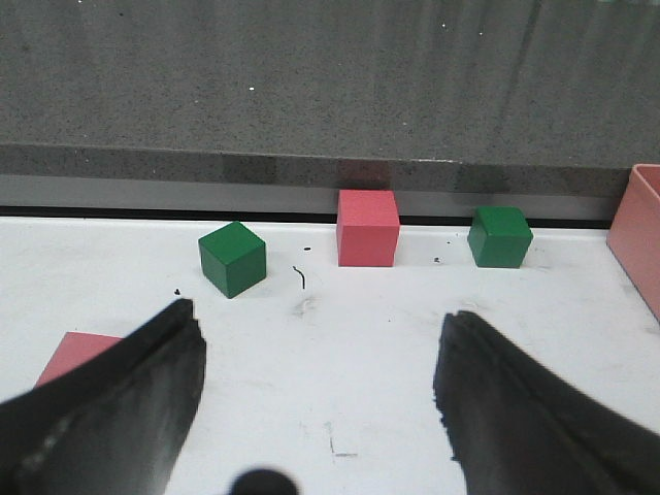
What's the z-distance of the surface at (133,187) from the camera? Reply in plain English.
It's 56.6 centimeters away.
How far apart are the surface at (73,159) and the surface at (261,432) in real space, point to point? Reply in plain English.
Estimated: 34.3 centimeters.
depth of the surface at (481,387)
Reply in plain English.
It's roughly 9.3 centimeters from the lens.
